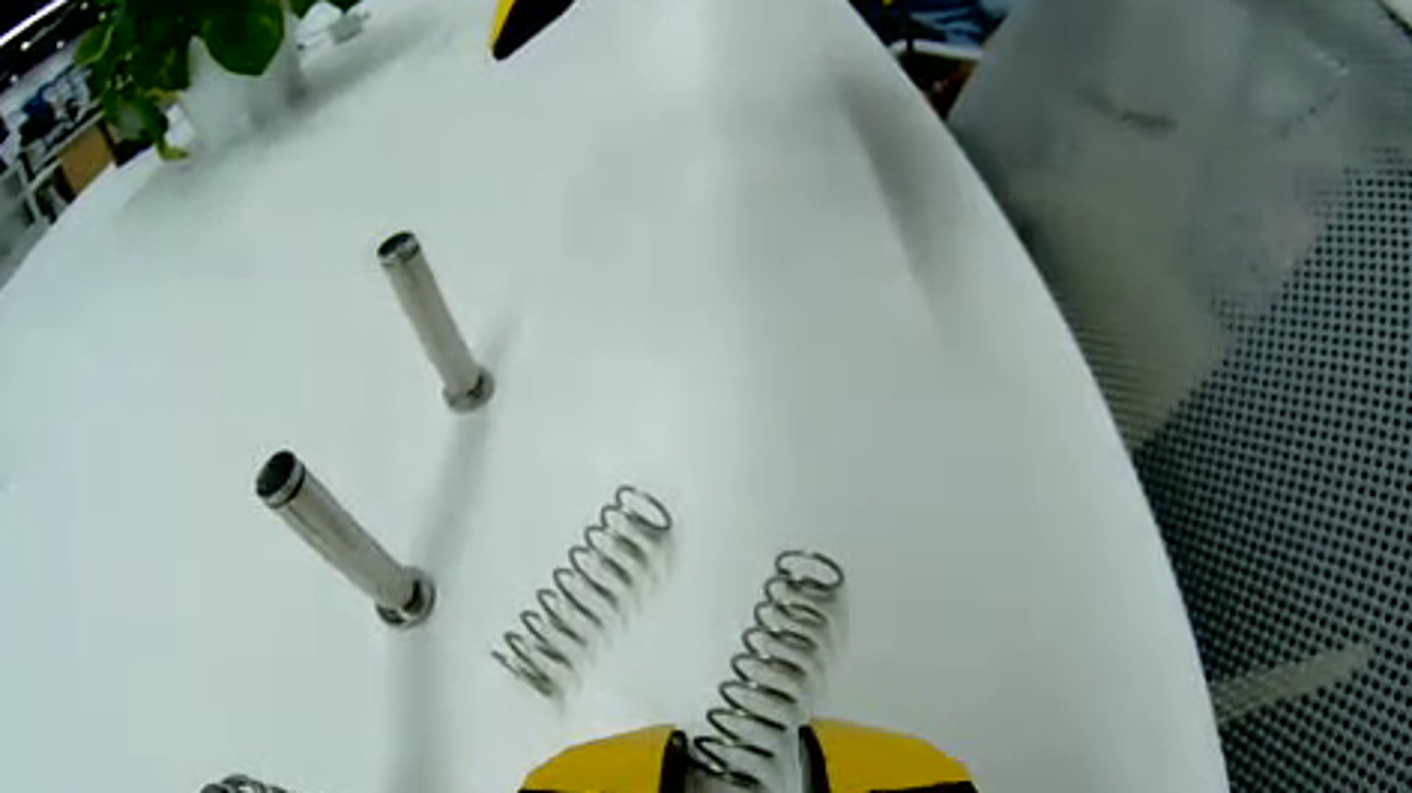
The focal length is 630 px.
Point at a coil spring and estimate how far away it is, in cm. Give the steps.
Position in the image: (782, 644)
Endpoints: (739, 652), (805, 682)
Apparent span = √((805 - 739)² + (682 - 652)²) = 72 px
True span ≈ 1.6 cm
Depth = focal length · true span / apparent span = 630 · 1.6 / 72 = 14.0 cm
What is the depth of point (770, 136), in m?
0.279
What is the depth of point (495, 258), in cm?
23.2
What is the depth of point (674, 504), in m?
0.160
